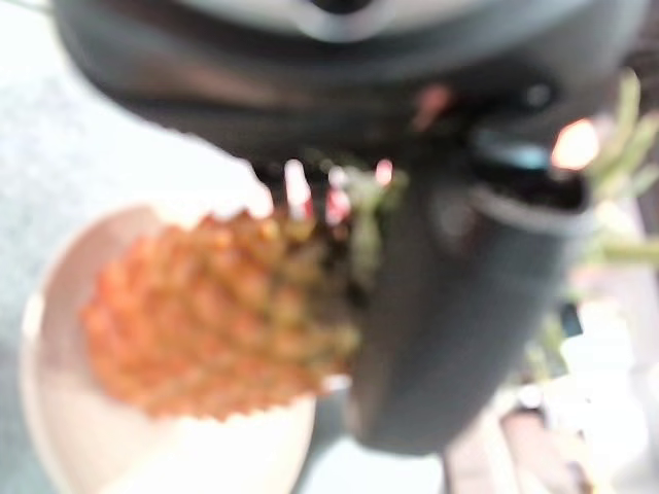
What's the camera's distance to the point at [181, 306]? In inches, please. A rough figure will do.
5 in or so.
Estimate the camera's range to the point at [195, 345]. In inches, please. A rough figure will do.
I'd estimate 5 in.
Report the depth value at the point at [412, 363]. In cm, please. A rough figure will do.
7 cm.
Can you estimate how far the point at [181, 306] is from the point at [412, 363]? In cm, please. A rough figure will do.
Somewhere around 10 cm.
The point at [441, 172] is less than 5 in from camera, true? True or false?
True.
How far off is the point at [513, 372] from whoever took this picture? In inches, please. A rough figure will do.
Close to 3 in.
